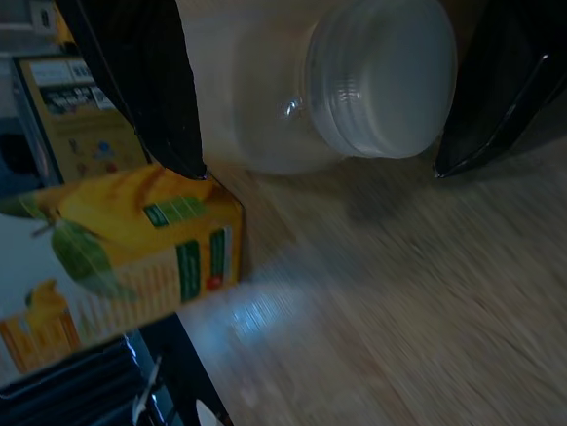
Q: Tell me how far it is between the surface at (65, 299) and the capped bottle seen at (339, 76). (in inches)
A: Roughly 6.4 in.
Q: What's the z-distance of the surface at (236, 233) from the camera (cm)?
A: The depth is 22.8 cm.
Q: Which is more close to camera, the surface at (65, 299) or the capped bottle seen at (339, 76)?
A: The capped bottle seen at (339, 76) is closest.
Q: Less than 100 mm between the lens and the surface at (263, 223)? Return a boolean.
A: false
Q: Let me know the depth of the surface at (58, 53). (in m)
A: Roughly 0.316 m from the viewpoint.
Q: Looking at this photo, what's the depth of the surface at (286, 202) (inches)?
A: Maybe 7.3 in.
